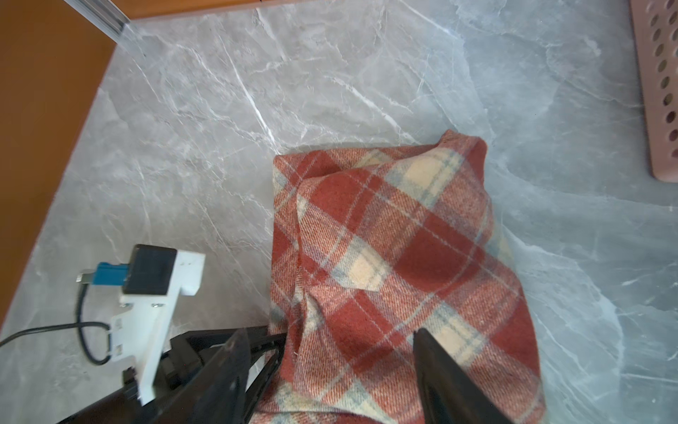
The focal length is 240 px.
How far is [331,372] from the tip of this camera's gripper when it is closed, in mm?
116

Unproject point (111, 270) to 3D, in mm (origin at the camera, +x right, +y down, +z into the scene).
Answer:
(-144, 40, 156)

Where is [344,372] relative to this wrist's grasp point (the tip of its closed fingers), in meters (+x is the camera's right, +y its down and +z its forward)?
(0.011, 0.071, 0.090)

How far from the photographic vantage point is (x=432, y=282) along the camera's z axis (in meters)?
0.184

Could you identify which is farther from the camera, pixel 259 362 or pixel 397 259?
pixel 259 362

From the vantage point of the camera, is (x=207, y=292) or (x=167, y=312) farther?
(x=207, y=292)

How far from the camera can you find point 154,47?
1.391 ft

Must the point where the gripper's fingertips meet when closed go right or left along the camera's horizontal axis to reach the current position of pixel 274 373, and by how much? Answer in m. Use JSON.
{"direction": "left", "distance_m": 0.048}

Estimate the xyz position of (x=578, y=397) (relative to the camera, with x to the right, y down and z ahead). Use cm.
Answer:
(18.9, 13.7, 18.1)

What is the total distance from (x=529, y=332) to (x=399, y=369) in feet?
0.322

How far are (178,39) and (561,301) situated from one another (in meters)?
0.608

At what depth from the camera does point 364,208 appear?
0.199 meters

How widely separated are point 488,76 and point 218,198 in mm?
345

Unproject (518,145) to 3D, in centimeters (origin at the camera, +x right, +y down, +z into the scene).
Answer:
(18.3, -5.5, 23.3)

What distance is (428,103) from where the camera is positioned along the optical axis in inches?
10.51

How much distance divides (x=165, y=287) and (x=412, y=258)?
182 mm

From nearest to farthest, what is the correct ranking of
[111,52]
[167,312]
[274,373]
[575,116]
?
[167,312] < [274,373] < [575,116] < [111,52]

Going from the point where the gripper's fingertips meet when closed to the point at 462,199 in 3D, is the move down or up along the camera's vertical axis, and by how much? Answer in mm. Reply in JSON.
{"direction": "up", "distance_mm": 55}

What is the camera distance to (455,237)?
7.18 inches

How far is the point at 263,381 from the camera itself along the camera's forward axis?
196mm

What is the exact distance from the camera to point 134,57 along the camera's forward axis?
1.422 feet

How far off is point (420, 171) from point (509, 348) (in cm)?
13.6

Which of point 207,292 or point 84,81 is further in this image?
point 84,81

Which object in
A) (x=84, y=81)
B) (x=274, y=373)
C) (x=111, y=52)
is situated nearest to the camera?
(x=274, y=373)

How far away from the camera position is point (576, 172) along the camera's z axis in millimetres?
215

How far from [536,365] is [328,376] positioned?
0.150 metres

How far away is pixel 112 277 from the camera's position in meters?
0.156
